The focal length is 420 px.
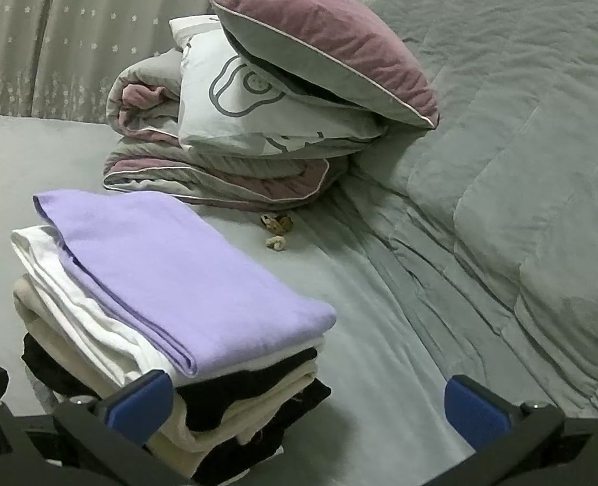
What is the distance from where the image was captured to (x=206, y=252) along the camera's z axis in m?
0.290

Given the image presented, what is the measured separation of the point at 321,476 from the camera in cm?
30.2

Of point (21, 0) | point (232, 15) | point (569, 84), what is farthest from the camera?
point (21, 0)

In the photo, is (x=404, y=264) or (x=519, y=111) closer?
(x=519, y=111)

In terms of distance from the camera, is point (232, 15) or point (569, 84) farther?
point (232, 15)

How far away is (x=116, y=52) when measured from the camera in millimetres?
2034

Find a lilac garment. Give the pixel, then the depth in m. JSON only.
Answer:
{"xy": [187, 273], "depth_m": 0.256}

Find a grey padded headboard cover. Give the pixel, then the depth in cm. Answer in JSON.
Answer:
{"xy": [559, 126], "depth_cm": 41.8}

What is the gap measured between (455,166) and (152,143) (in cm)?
57.1

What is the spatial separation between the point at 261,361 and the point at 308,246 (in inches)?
19.74

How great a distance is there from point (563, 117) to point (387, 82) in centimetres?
28.3

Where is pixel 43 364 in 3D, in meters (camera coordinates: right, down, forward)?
(-0.179, 0.081, 0.247)

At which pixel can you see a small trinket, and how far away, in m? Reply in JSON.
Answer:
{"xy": [277, 230], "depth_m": 0.761}

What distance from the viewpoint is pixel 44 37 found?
1874 millimetres

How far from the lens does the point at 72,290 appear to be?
0.651ft

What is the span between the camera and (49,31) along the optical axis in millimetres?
1867

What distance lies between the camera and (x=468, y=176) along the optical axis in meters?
0.518

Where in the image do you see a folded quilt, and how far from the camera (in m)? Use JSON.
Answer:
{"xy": [215, 171], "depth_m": 0.810}

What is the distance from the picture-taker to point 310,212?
0.843 metres

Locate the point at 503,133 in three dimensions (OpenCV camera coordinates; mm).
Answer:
(267, -149, 500)

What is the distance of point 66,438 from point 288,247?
0.649 meters

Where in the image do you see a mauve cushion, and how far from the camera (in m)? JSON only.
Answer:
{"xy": [328, 41], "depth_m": 0.577}
